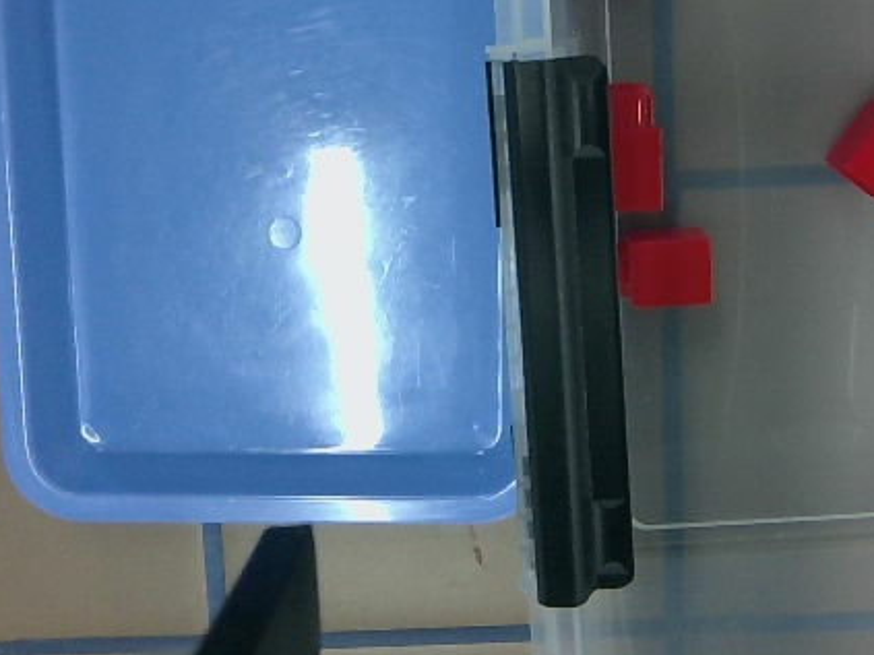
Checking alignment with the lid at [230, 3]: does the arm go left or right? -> The answer is left.
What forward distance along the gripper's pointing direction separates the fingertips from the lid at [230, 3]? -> Roughly 30.5 cm.
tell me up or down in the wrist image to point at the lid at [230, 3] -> Shift up.
